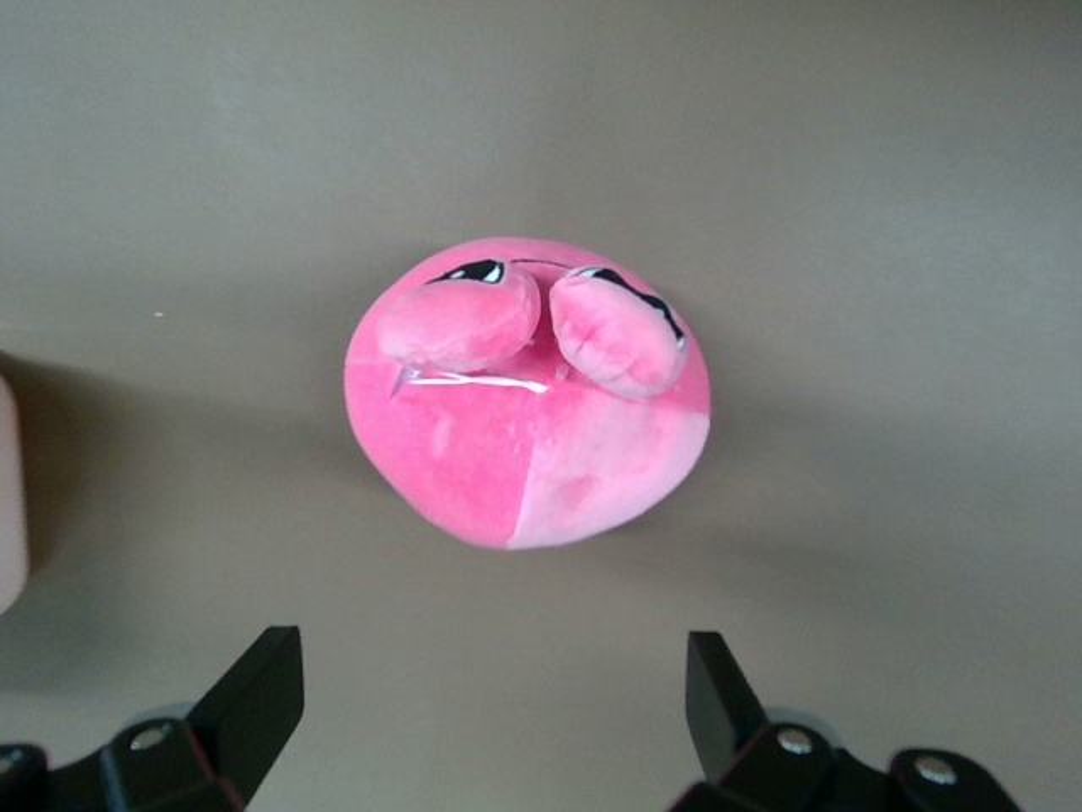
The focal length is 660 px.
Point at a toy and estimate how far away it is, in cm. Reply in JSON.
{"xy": [12, 520], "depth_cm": 42.3}
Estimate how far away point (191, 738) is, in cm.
11.0
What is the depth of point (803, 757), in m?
0.100
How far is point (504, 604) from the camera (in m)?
0.441
